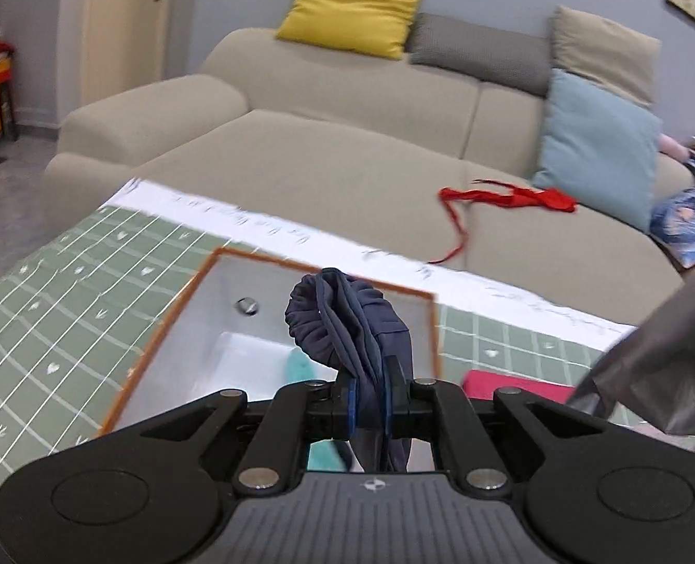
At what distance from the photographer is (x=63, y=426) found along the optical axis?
275 mm

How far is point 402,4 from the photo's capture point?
1035 mm

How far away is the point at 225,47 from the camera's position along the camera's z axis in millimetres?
1147

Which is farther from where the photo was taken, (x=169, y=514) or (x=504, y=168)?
(x=504, y=168)

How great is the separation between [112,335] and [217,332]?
126 millimetres

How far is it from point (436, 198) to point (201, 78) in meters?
0.906

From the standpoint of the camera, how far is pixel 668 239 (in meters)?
0.866

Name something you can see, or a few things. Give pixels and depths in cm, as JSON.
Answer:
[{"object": "white box", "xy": [206, 342], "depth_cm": 36.6}, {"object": "navy cloth", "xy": [351, 326], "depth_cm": 12.9}]

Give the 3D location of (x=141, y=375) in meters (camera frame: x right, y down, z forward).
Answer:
(-0.141, 0.064, 0.233)

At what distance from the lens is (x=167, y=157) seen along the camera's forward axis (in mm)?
771

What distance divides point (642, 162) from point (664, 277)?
400mm

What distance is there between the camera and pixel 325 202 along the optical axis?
2.304 feet

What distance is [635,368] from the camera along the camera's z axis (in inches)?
3.42

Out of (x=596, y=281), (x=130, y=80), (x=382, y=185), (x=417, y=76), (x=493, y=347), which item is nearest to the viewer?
(x=493, y=347)

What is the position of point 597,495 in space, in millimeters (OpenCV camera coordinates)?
(39, 35, 46)

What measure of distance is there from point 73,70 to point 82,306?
2.123m

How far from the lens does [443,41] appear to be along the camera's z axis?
1.038 m

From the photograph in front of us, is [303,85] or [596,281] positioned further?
[303,85]
